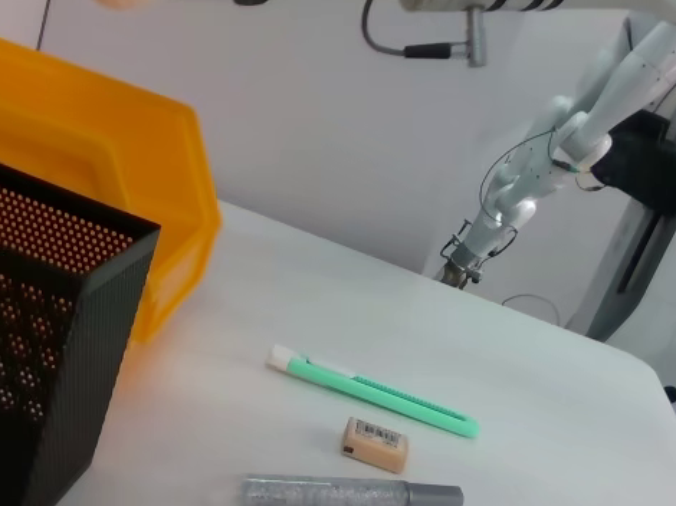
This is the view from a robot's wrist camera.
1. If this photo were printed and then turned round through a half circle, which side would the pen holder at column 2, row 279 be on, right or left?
right
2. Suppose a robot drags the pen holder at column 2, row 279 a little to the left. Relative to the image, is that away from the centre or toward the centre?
away from the centre
